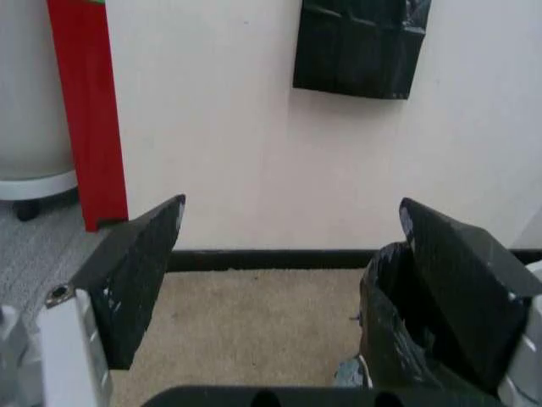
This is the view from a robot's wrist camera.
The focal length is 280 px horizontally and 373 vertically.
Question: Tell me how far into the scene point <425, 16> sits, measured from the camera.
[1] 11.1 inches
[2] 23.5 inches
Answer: [2] 23.5 inches

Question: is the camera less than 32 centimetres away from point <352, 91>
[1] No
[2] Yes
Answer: [1] No

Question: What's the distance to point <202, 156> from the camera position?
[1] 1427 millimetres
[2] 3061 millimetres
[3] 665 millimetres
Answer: [3] 665 millimetres

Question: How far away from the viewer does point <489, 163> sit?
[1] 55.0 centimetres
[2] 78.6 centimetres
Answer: [2] 78.6 centimetres

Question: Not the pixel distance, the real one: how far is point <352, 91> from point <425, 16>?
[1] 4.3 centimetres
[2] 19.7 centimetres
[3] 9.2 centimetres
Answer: [2] 19.7 centimetres

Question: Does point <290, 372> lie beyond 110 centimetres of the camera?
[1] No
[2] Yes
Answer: [1] No

